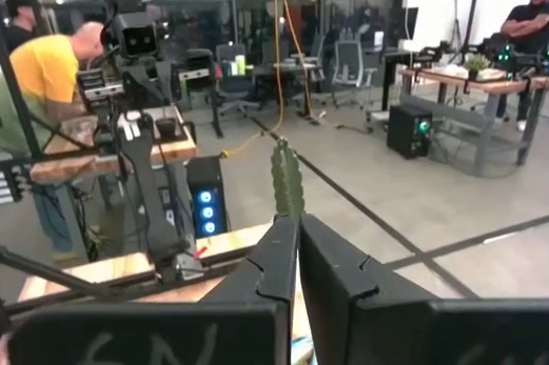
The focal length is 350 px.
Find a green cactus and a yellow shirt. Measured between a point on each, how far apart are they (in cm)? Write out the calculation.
Green cactus: pixel (287, 176), depth ≈ 72.3 cm
Yellow shirt: pixel (45, 64), depth ≈ 173.6 cm
Offset in the image plane ≈ 130.3 cm
Depth offset = 173.6 - 72.3 = 101.3 cm
Total distance = sqrt(offset in the image plane^2 + depth offset^2) = sqrt(130.3^2 + 101.3^2) = 165.0 cm
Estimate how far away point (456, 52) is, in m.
3.58
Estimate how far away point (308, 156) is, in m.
3.82
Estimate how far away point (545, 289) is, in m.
1.90
